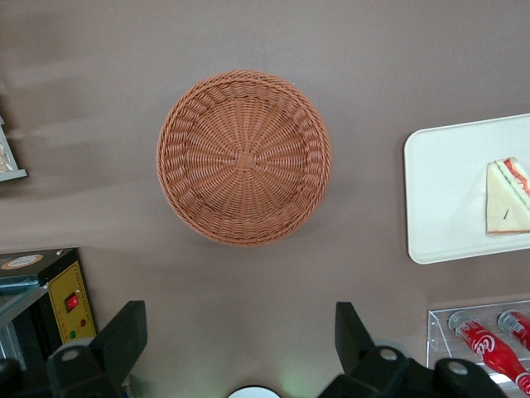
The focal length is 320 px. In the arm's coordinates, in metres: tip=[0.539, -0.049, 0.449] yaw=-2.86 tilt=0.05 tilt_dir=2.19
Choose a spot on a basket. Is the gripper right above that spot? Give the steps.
Basket: at (244, 157)
Going straight down, the gripper lands at: (255, 182)
Offset right in the image: about -0.018 m
Offset up in the image: about 0.047 m
Image right, in the arm's axes = (cos(yaw), sin(yaw)) = (cos(-2.86), sin(-2.86)) = (-0.961, -0.278)
Image up, in the arm's axes = (-sin(yaw), cos(yaw)) = (0.278, -0.961)
Move = offset right * image right + offset up * image up = -0.018 * (-0.961, -0.278) + 0.047 * (0.278, -0.961) = (0.030, -0.040) m
Goal = tip + move = (0.539, -0.049) + (0.030, -0.040) = (0.569, -0.089) m
Length of the move = sqrt(0.030^2 + (-0.040)^2) = 0.050 m
Lined up (within 0.02 m)? 0.050 >= 0.02, so no
